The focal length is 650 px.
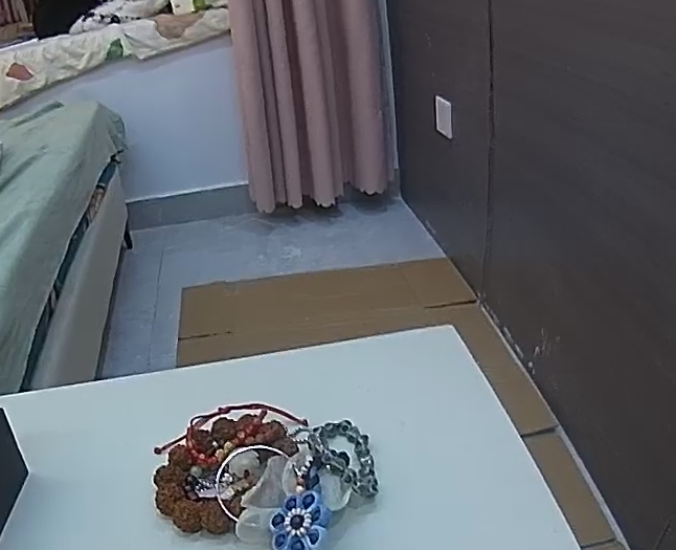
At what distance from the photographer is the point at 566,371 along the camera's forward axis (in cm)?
107.7

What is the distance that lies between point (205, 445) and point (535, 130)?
0.91m

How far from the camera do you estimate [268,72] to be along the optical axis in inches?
68.34

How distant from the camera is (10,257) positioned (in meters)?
0.81

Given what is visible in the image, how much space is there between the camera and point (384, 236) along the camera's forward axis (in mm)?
1842

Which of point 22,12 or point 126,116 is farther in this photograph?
point 22,12

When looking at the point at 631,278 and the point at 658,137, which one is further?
the point at 631,278

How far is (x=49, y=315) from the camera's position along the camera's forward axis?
0.97 meters

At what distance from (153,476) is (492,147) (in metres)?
1.09

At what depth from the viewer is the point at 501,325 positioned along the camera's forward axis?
53.88 inches

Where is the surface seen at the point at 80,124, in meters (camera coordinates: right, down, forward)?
(-0.607, -0.397, 1.471)

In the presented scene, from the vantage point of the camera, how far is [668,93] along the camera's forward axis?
71.5 centimetres

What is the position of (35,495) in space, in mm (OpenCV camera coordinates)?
(-209, 147, 390)

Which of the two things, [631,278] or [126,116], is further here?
[126,116]

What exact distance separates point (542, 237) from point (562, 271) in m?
0.10

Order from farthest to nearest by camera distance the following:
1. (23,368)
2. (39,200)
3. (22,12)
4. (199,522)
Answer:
1. (22,12)
2. (39,200)
3. (23,368)
4. (199,522)

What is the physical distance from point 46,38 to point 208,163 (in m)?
0.69

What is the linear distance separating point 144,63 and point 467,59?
0.96 meters

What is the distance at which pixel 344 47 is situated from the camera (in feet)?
5.85

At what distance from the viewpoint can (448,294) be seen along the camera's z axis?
1.54 metres

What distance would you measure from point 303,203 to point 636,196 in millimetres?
1329

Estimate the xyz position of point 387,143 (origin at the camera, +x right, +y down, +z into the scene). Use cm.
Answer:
(16.0, -41.0, 196.0)

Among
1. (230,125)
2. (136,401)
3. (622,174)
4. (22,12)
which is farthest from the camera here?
(22,12)
